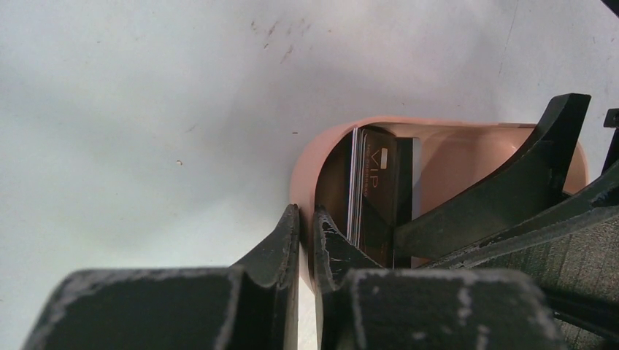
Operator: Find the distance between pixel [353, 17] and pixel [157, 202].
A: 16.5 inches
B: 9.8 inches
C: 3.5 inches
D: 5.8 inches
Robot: D: 5.8 inches
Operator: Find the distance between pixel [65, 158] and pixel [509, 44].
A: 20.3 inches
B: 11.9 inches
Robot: B: 11.9 inches
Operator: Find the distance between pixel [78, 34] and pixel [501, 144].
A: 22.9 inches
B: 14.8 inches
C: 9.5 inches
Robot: C: 9.5 inches
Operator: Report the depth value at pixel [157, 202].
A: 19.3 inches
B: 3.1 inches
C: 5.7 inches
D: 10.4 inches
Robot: C: 5.7 inches
